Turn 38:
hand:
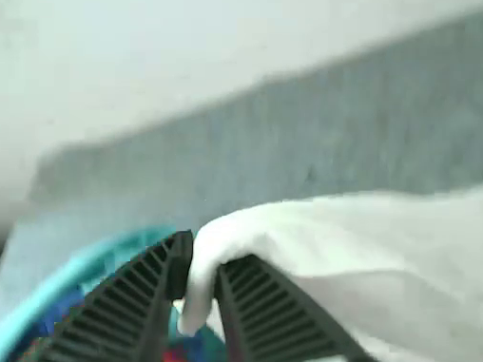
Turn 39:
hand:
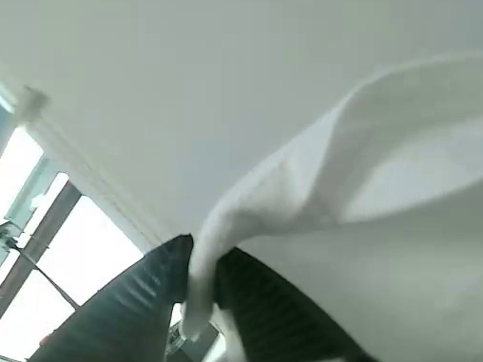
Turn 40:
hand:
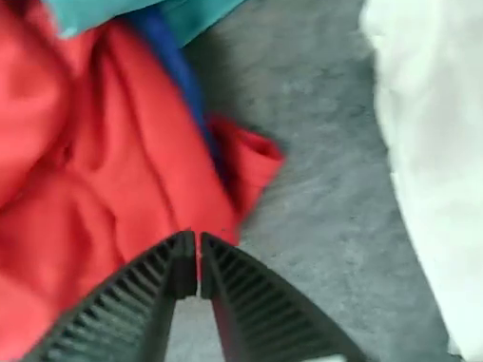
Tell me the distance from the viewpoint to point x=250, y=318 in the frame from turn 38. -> Close to 0.097 m.
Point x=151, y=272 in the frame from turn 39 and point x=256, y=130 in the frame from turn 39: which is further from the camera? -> Point x=256, y=130 in the frame from turn 39 is the farther one.
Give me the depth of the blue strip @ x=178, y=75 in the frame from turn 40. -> The camera is 0.198 m from the blue strip @ x=178, y=75 in the frame from turn 40.
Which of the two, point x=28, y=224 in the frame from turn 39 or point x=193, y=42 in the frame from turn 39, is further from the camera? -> Point x=28, y=224 in the frame from turn 39 is further.
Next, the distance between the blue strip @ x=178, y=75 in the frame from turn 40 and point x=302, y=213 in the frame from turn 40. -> It comes to 0.102 m.
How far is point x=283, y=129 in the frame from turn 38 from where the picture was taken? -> 0.473 m or so.
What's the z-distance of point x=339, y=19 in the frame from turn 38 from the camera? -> 0.478 m or so.
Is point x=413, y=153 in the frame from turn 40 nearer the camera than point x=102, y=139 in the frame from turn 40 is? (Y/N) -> N.
